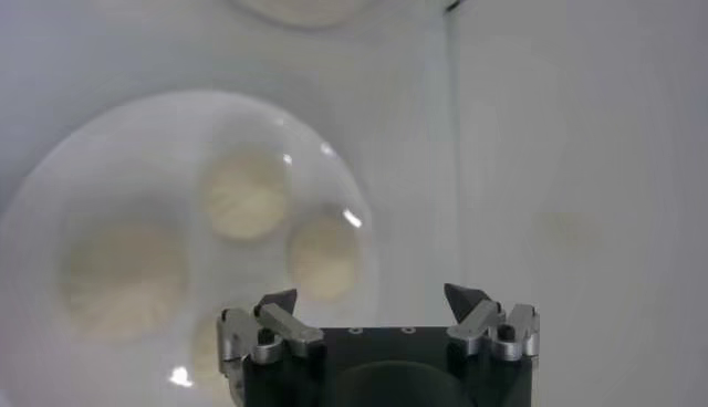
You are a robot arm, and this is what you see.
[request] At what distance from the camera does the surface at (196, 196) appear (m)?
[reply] 0.308 metres.
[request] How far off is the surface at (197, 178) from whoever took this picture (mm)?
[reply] 309 millimetres.
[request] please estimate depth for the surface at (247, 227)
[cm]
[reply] 33.5 centimetres.
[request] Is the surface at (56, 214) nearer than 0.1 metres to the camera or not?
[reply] No.
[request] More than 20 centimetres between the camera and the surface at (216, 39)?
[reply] Yes.
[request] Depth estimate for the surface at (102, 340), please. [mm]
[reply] 258 millimetres.
